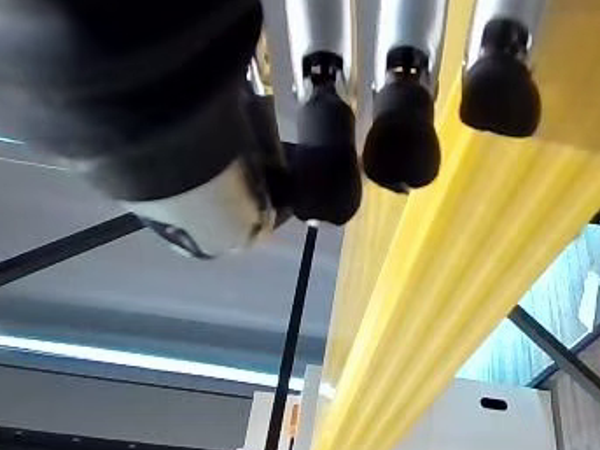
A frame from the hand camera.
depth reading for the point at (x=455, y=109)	153 millimeters.
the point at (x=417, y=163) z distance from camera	100 millimeters.
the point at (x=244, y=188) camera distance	86 millimeters.
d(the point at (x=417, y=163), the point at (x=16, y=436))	720 millimeters.
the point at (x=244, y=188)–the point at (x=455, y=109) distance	90 millimeters.
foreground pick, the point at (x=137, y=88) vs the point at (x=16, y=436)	The point at (x=137, y=88).
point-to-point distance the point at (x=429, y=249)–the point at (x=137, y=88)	149 millimeters.
